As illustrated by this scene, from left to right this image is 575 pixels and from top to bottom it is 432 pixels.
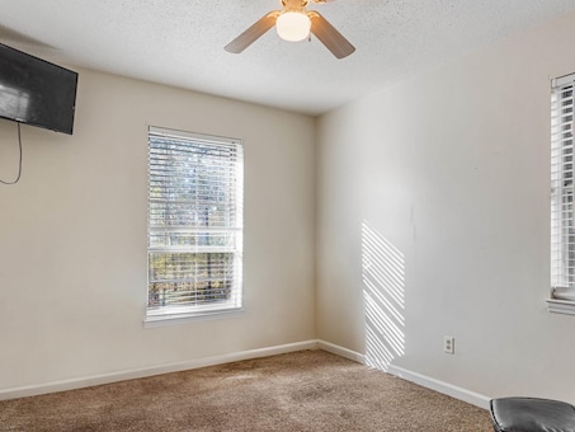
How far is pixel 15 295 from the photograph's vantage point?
3.03m

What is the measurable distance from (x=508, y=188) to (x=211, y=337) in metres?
2.75

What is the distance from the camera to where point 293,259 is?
4492mm

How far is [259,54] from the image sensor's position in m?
3.14

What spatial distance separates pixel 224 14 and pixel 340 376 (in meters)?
2.88

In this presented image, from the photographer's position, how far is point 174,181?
12.5 ft

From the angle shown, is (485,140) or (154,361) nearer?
(485,140)

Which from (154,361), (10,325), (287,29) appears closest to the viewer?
(287,29)

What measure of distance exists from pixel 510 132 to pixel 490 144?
15 centimetres

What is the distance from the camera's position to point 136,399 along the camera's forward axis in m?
3.00

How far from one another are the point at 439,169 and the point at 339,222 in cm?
127

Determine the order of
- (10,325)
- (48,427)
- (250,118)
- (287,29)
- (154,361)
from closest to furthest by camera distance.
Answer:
(287,29), (48,427), (10,325), (154,361), (250,118)

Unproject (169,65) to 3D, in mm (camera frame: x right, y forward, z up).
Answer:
(-925, 3340, 1170)

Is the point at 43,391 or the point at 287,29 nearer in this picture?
the point at 287,29

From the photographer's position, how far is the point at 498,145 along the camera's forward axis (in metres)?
2.97

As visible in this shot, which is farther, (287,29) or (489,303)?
(489,303)

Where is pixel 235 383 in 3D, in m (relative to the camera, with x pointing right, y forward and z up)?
(-0.43, 3.39, -1.36)

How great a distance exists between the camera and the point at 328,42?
241 centimetres

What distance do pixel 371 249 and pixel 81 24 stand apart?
2859 mm

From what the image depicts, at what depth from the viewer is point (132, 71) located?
11.3 ft

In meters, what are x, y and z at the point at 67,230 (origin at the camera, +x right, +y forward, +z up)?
(-1.72, 3.26, -0.12)

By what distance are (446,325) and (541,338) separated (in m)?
0.69

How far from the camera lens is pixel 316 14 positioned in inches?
88.1
